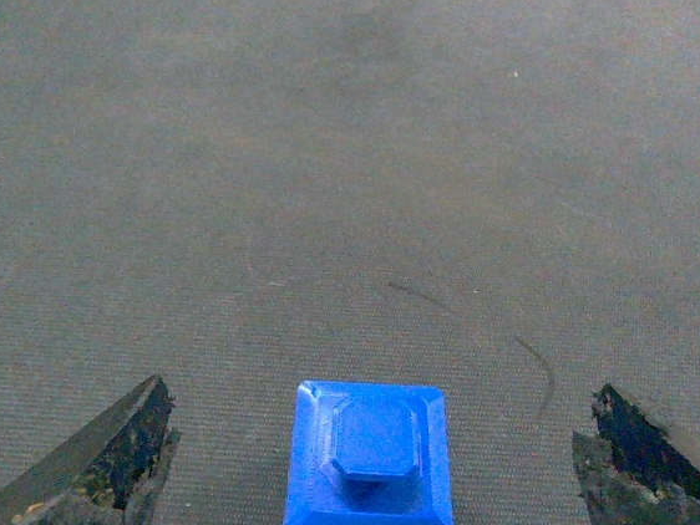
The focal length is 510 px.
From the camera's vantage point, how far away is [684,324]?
0.888 ft

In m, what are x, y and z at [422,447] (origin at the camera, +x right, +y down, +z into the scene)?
(0.020, 0.051, 0.136)

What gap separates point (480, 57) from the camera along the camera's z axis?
0.471m

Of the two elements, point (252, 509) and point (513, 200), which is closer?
point (252, 509)

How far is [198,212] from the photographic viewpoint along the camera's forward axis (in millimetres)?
309

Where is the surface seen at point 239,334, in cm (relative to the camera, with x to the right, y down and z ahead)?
(-5.5, 3.6, 25.0)

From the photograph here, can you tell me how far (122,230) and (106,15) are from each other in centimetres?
30.9

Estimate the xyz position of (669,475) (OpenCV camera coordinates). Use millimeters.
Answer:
(50, 34, 77)

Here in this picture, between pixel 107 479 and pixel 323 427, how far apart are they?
0.070 m

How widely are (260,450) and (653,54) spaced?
518 millimetres

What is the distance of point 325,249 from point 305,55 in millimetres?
245

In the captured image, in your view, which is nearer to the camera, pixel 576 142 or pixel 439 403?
pixel 439 403

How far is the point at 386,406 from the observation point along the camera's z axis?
13.5 centimetres

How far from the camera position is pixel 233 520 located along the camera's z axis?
0.192 meters

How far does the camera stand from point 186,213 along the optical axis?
308mm

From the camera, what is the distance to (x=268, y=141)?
0.365 m

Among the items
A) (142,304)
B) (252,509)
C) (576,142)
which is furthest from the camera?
(576,142)

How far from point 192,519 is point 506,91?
1.290ft

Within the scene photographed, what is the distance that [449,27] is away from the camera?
1.677 feet

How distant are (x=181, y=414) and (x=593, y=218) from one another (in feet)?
0.889

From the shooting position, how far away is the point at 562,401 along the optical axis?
0.235m

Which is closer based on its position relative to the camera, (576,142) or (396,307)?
(396,307)

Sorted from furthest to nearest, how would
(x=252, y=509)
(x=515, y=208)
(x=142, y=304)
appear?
(x=515, y=208)
(x=142, y=304)
(x=252, y=509)
